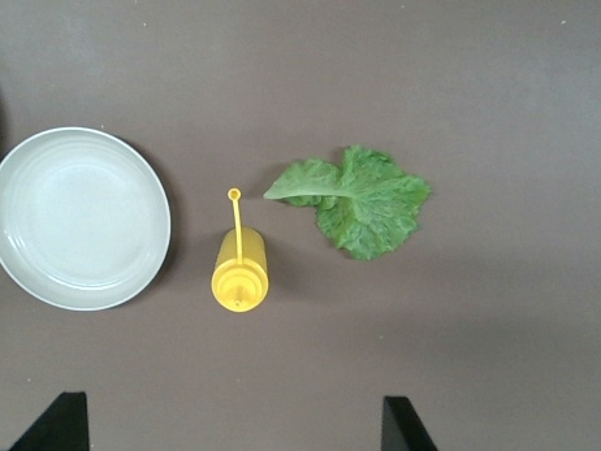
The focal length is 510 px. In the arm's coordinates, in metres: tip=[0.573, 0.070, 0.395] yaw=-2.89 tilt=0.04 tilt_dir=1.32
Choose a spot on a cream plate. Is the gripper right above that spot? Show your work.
Cream plate: pixel (77, 203)
Where the gripper would land: (266, 223)
Gap right in the image ≈ -0.206 m
Gap up in the image ≈ 0.027 m
Image right, in the arm's axes = (cos(yaw), sin(yaw)) = (cos(-2.89), sin(-2.89)) = (-0.969, -0.249)
Image up, in the arm's axes = (-sin(yaw), cos(yaw)) = (0.249, -0.969)
Move = gap right · image right + gap up · image up = -0.206 · (-0.969, -0.249) + 0.027 · (0.249, -0.969) = (0.206, 0.025) m
Target = tip + move = (0.573, 0.070) + (0.206, 0.025) = (0.779, 0.095) m
Length of the move = √(0.206² + 0.025²) = 0.208 m
Lined up (within 0.02 m)? 0.208 ≥ 0.02, so no
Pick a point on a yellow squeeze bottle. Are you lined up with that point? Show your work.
Yellow squeeze bottle: pixel (238, 280)
Where the gripper would land: (266, 223)
Gap right in the image ≈ -0.019 m
Gap up in the image ≈ -0.023 m
Image right, in the arm's axes = (cos(yaw), sin(yaw)) = (cos(-2.89), sin(-2.89)) = (-0.969, -0.249)
Image up, in the arm's axes = (-sin(yaw), cos(yaw)) = (0.249, -0.969)
Move = gap right · image right + gap up · image up = -0.019 · (-0.969, -0.249) + (-0.023) · (0.249, -0.969) = (0.013, 0.027) m
Target = tip + move = (0.573, 0.070) + (0.013, 0.027) = (0.586, 0.097) m
Length of the move = √(0.013² + 0.027²) = 0.030 m
Lined up (within 0.02 m)? 0.030 ≥ 0.02, so no
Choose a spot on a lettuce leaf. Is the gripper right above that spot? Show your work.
Lettuce leaf: pixel (366, 199)
Where the gripper would land: (266, 223)
Gap right in the image ≈ 0.106 m
Gap up in the image ≈ 0.028 m
Image right, in the arm's axes = (cos(yaw), sin(yaw)) = (cos(-2.89), sin(-2.89)) = (-0.969, -0.249)
Image up, in the arm's axes = (-sin(yaw), cos(yaw)) = (0.249, -0.969)
Move = gap right · image right + gap up · image up = 0.106 · (-0.969, -0.249) + 0.028 · (0.249, -0.969) = (-0.096, -0.054) m
Target = tip + move = (0.573, 0.070) + (-0.096, -0.054) = (0.477, 0.016) m
Length of the move = √((-0.096)² + (-0.054)²) = 0.110 m
Lined up (within 0.02 m)? 0.110 ≥ 0.02, so no
